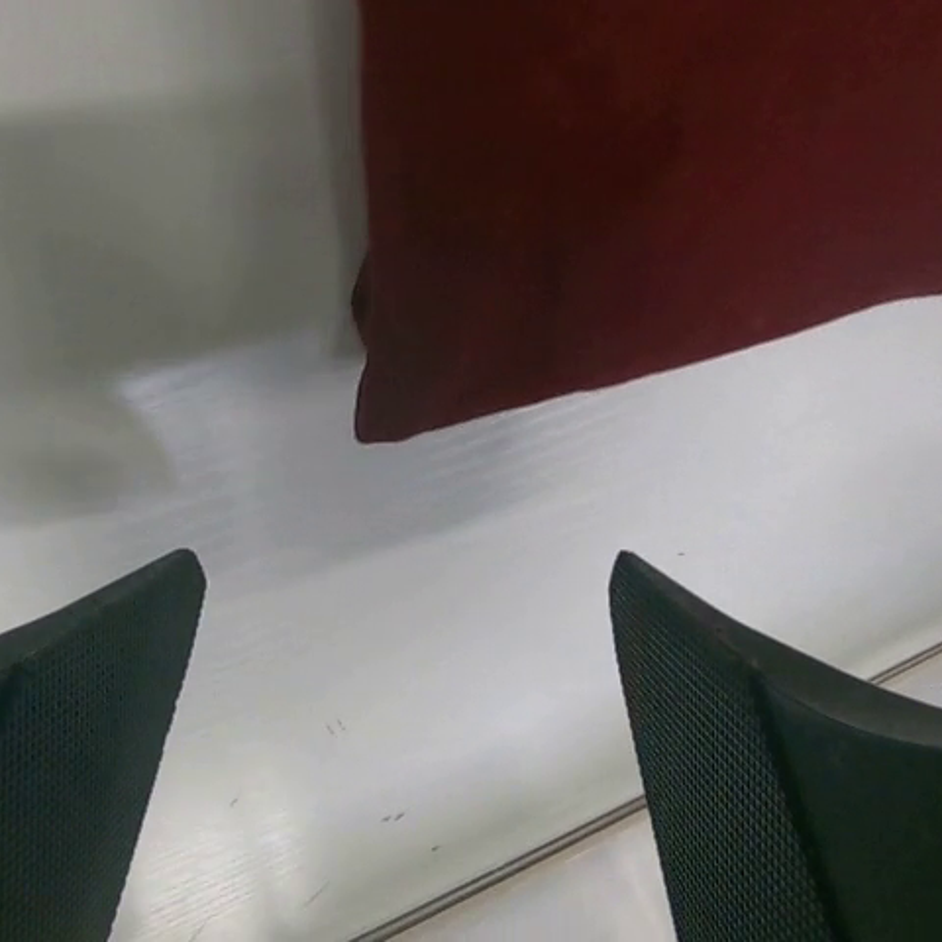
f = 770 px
| jaw tips to the maroon cloth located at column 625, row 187 forward along the gripper's axis (centimeters) | 6.0 |
| the maroon cloth left or right of hand | right |
